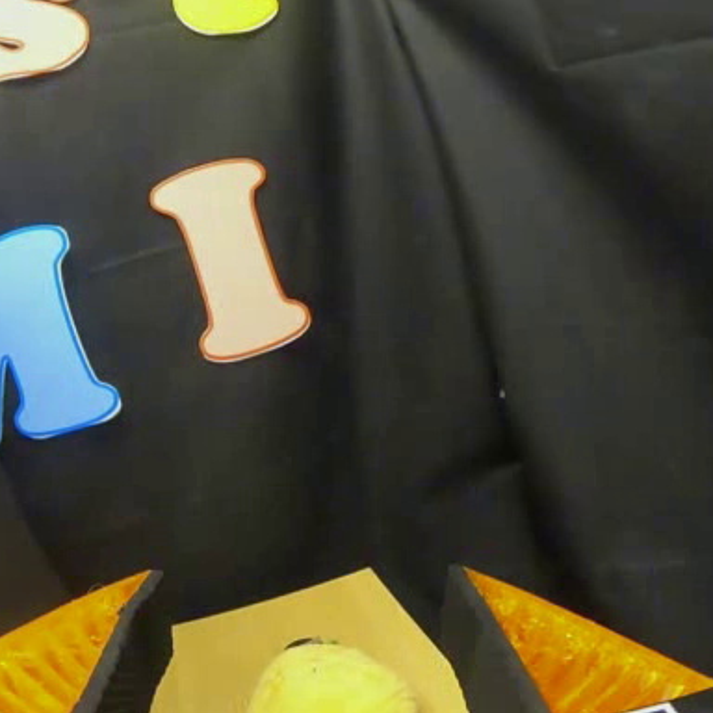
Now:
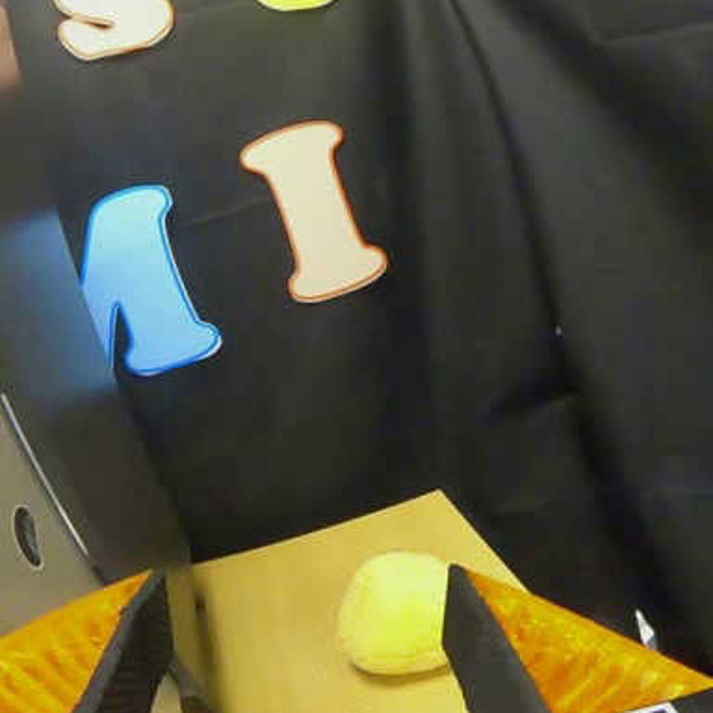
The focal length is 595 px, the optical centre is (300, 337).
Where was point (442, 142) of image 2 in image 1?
[375, 181]
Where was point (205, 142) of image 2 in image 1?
[113, 178]
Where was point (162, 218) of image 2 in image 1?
[58, 263]
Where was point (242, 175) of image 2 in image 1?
[151, 217]
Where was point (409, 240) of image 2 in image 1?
[337, 292]
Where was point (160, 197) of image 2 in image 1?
[57, 240]
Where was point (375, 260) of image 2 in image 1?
[298, 316]
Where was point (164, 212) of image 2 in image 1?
[60, 257]
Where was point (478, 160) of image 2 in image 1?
[414, 201]
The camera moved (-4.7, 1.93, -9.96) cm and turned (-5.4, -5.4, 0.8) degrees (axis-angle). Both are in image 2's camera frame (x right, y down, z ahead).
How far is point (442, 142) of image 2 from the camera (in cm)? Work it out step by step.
Same point in image 1: (375, 181)
Lens distortion: too large to triangulate
Depth ≈ 90.8 cm
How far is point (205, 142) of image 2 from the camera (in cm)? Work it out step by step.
Same point in image 1: (113, 178)
Lens distortion: too large to triangulate
Depth ≈ 87.2 cm
